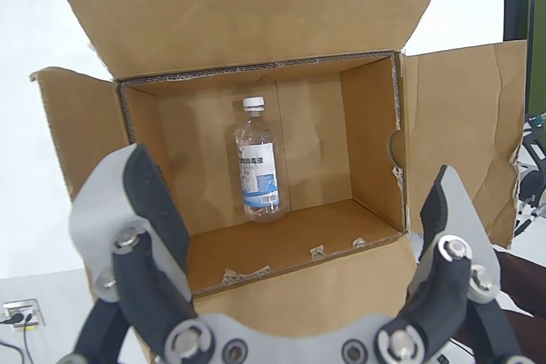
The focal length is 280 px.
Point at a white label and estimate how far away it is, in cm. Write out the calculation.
Location: (256, 158)
Endpoints: (255, 145), (261, 207)
Size in pixels = √((261 − 255)² + (207 − 145)²) = 62 px
Real size ≈ 8.7 cm
Distance from the camera = focal length × real size / size in pixels = 280 × 8.7 / 62 = 39.3 cm
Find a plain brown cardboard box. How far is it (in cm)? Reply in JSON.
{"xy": [201, 20], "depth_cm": 22.6}
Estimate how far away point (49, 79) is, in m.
0.149
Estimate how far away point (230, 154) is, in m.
0.447
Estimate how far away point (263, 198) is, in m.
0.386
